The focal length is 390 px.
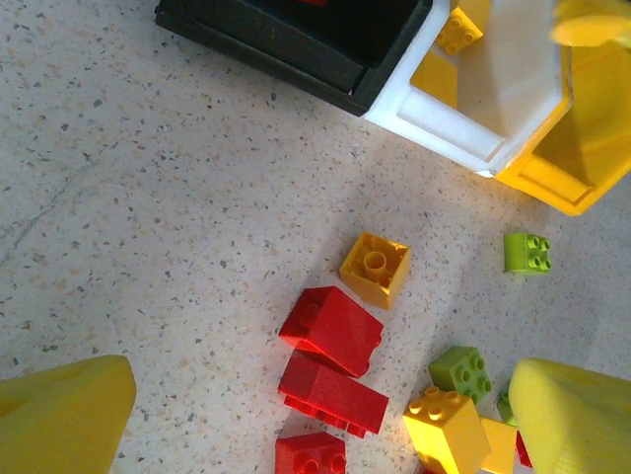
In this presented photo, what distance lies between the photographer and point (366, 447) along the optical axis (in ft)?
0.744

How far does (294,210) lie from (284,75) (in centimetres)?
7.4

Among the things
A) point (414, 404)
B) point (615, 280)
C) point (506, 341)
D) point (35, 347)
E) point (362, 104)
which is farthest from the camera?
point (615, 280)

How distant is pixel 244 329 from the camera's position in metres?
0.200

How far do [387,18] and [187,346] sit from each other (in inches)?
7.99

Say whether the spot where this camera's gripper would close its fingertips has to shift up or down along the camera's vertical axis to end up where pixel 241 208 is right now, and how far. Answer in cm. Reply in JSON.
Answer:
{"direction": "up", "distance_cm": 4.9}

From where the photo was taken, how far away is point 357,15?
0.792ft

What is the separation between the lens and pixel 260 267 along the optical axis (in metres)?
0.210

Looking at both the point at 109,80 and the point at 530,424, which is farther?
the point at 109,80

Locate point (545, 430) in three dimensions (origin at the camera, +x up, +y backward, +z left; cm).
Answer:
(-4.1, -8.0, -4.8)

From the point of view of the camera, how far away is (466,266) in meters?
0.297

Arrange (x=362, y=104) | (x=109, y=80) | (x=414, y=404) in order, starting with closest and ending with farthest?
(x=109, y=80), (x=362, y=104), (x=414, y=404)

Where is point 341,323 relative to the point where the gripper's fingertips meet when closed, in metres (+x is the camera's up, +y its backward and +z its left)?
(-0.010, -0.101, -0.012)

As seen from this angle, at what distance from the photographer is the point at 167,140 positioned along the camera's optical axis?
195 millimetres

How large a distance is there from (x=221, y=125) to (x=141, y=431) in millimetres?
155

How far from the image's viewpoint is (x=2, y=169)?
158mm

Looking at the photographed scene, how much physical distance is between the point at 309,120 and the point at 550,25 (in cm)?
18.3

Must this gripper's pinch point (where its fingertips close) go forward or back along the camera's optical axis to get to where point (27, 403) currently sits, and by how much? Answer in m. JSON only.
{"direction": "back", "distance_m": 0.025}

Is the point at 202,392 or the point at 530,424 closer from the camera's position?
the point at 530,424

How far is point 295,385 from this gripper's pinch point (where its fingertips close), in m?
0.107

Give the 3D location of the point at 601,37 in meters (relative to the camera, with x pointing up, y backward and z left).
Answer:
(0.093, -0.178, -0.134)

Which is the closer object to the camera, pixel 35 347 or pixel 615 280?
pixel 35 347

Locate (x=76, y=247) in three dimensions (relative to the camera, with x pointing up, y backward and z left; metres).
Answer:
(-0.005, -0.167, 0.105)

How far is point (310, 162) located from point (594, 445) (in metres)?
0.197

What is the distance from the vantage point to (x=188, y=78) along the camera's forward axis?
0.205 m

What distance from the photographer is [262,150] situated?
0.727 feet

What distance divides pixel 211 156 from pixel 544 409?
0.181m
